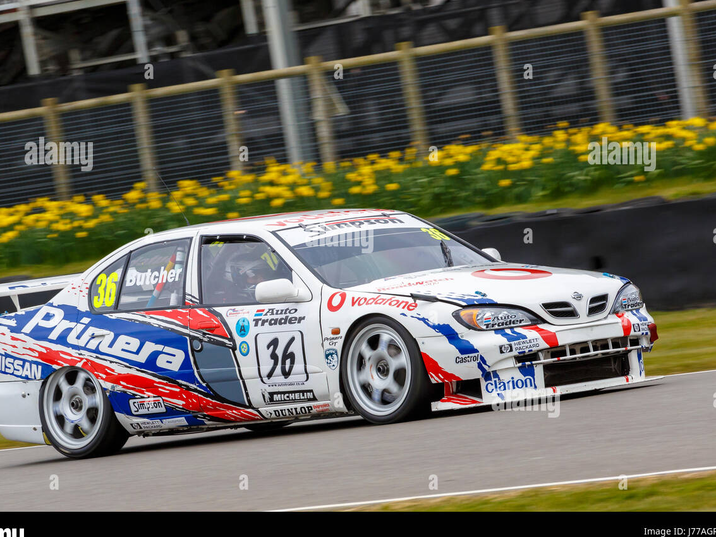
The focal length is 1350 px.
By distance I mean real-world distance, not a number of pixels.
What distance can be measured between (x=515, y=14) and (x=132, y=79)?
624 cm

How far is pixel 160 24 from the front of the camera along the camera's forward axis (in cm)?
2752

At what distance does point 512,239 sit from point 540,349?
501cm

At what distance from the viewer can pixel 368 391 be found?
8800mm

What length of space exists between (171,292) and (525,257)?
4.70 metres

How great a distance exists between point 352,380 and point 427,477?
2174mm

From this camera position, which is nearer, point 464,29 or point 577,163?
point 577,163

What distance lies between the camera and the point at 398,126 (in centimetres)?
1554

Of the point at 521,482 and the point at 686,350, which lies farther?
the point at 686,350

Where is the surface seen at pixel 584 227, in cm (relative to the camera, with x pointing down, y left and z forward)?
(-40, -221, 1316)

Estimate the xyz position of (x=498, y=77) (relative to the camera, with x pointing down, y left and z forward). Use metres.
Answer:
(-2.13, -1.57, 15.04)

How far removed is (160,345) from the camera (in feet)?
31.6

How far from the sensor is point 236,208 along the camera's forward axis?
1578 cm

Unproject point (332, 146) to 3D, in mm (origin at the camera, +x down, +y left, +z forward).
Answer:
(-1437, 297, 15846)

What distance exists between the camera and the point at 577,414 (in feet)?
27.4

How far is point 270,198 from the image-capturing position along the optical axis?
1576cm

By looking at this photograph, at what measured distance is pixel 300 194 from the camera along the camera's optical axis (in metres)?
15.6

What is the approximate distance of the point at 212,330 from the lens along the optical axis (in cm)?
943

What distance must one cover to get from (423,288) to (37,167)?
9096 mm

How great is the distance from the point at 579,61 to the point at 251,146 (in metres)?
3.95
